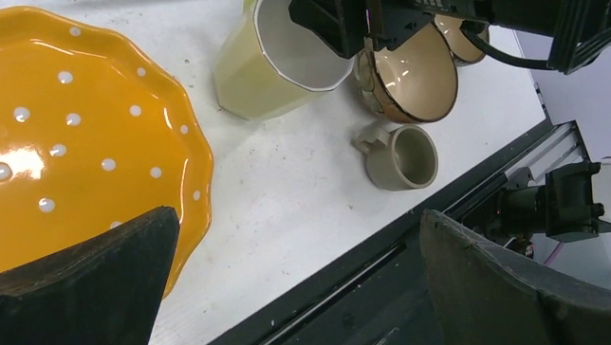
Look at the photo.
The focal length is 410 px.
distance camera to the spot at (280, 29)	28.8 centimeters
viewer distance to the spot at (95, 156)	26.1 centimeters
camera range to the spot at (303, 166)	40.4 centimeters
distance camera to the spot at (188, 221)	28.3 centimeters
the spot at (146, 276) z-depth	12.3 centimeters
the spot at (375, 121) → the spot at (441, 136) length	11.6 centimeters
